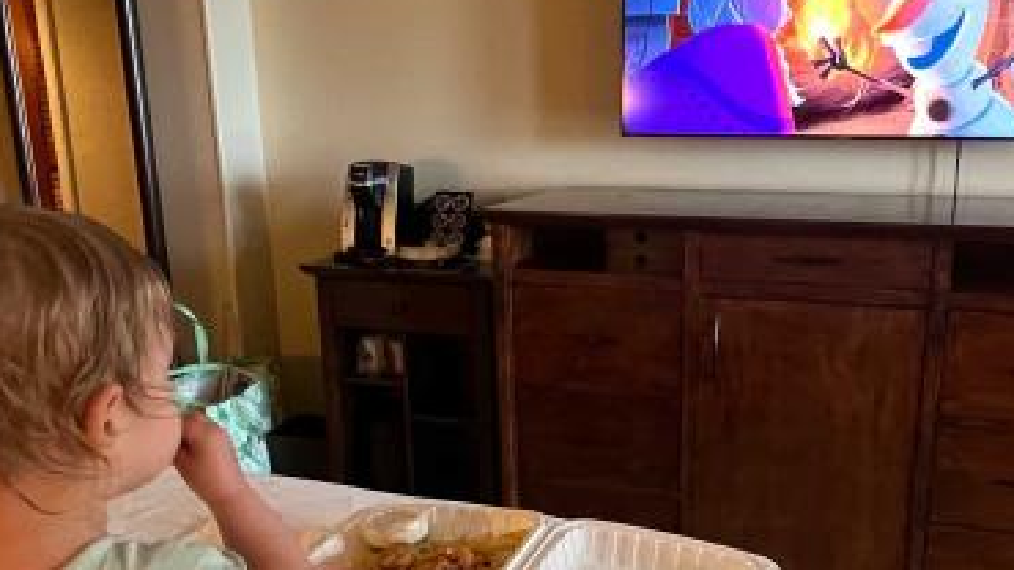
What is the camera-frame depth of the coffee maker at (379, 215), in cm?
289.5
